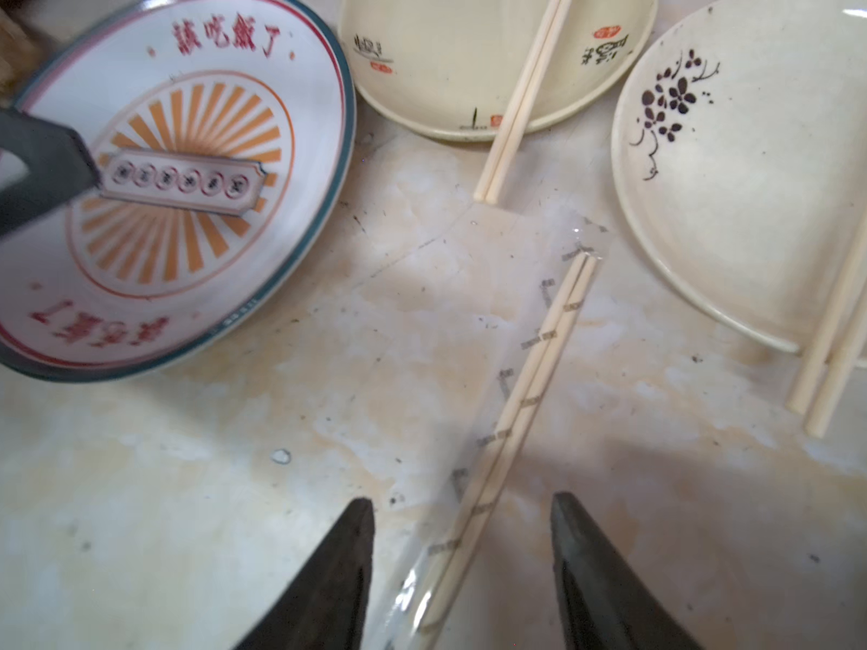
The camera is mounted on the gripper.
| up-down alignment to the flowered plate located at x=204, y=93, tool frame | up by 10 centimeters |
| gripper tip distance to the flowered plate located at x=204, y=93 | 25 centimeters |
